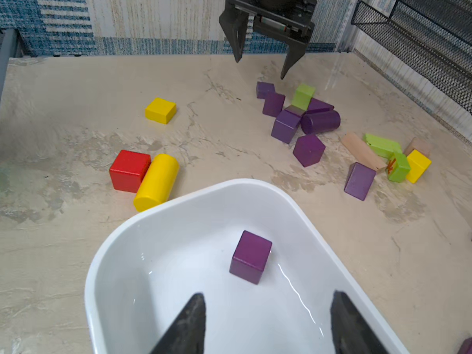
Operator: Which direction, right or left as seen in the image, should the purple brick near (254,247) be nudged to get it closer to the yellow cylinder near (157,184)?
Robot: left
Operator: If both were the same real size, which would look bigger in the photo: the purple cylinder near (322,121) or the purple brick near (254,247)?
Robot: the purple brick
Operator: Suppose the frame gets spun around a half turn. Would the red block near (131,164) then be to the left or right of the purple brick near (254,247)?
Robot: right
Operator: If the two objects were actually the same size, which would look smaller in the image, the purple cylinder near (322,121) or the yellow cylinder near (157,184)?
Robot: the purple cylinder
Operator: Which sits closer to the frame's left border: the yellow cylinder near (157,184) or the purple cylinder near (322,121)?
Robot: the yellow cylinder
